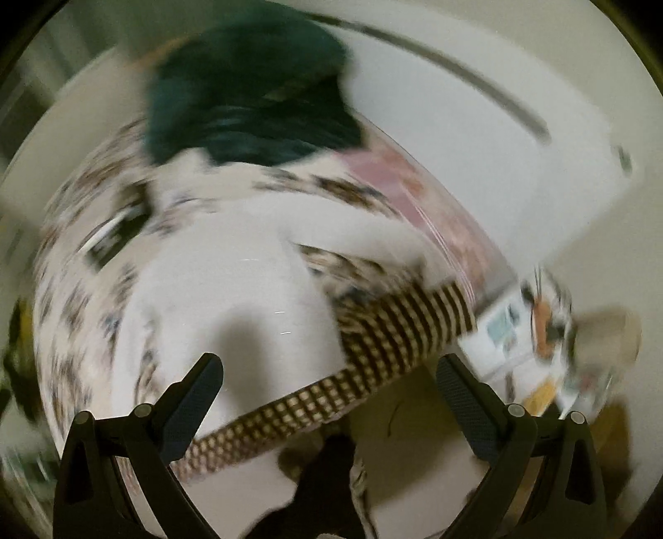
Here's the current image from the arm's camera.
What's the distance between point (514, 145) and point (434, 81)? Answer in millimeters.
Around 286 mm, point to point.
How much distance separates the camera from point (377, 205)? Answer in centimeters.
I'd estimate 63.6 cm.
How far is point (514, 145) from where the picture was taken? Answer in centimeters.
It's 42.4 cm away.
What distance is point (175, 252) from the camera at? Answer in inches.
It's roughly 24.6 in from the lens.
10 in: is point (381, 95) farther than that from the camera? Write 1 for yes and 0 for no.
1
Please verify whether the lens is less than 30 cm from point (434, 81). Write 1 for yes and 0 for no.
0
